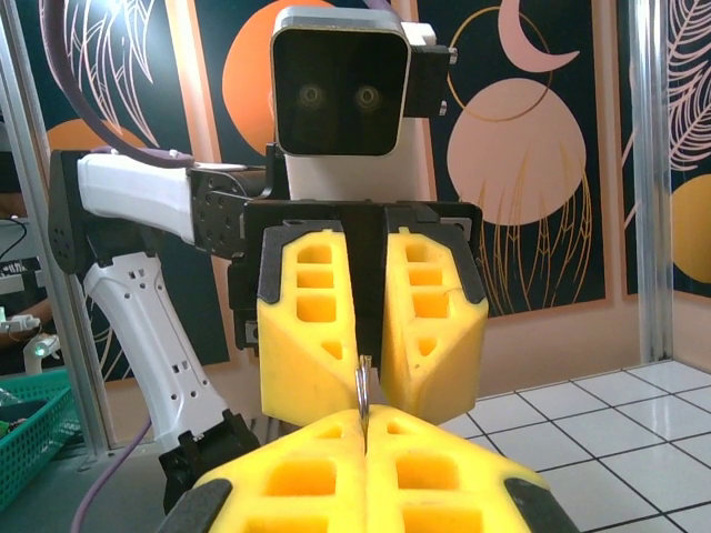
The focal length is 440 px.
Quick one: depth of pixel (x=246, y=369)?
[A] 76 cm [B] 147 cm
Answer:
A
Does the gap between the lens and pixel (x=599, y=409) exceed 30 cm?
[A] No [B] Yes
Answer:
B
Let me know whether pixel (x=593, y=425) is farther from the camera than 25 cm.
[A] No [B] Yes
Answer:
B
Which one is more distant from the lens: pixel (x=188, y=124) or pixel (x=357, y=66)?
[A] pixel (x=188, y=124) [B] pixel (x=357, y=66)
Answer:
A
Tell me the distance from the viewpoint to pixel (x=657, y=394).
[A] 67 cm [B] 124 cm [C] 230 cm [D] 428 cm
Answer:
A
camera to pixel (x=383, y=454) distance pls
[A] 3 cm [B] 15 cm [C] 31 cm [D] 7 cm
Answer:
D
